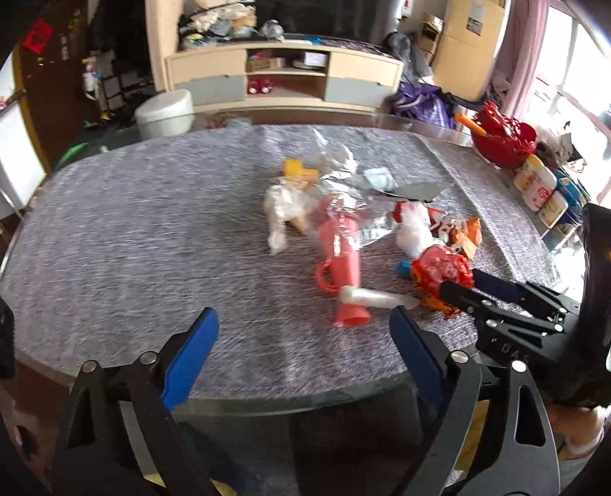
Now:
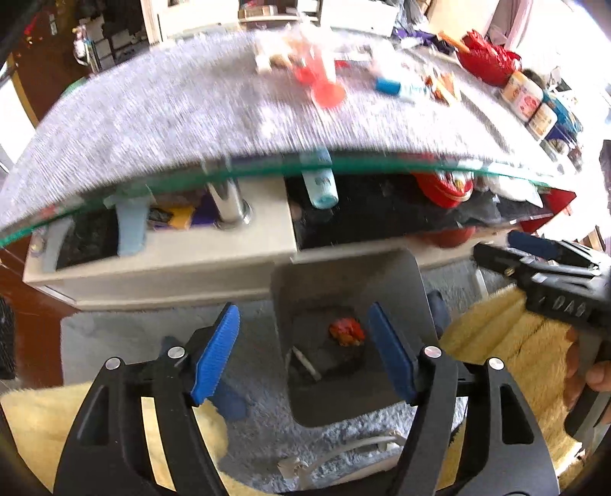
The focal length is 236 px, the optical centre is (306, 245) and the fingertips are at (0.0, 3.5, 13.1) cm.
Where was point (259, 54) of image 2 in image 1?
[272, 232]
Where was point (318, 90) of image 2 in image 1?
[341, 307]
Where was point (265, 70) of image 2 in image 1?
[281, 250]
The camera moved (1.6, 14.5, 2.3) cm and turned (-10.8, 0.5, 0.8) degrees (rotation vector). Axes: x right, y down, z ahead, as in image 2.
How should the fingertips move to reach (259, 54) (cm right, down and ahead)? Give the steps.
Match in image 1: (272, 232)
Lens distortion: too large to triangulate
Depth ≈ 18.6 cm
Right of the camera ≈ -5.1 cm
Down from the camera ≈ -20.4 cm
Offset = (right, down, depth) - fingertips = (-5.1, -20.4, 18.6) - (0.0, 3.5, 13.1) = (-5.1, -23.9, 5.5) cm
Between the fingers? no
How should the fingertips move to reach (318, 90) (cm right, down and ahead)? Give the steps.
Match in image 1: (341, 307)
Lens distortion: too large to triangulate
Depth ≈ 15.5 cm
Right of the camera ≈ 0.9 cm
Down from the camera ≈ -12.1 cm
Offset = (right, down, depth) - fingertips = (0.9, -12.1, 15.5) - (0.0, 3.5, 13.1) = (0.9, -15.6, 2.4) cm
Between the fingers? no
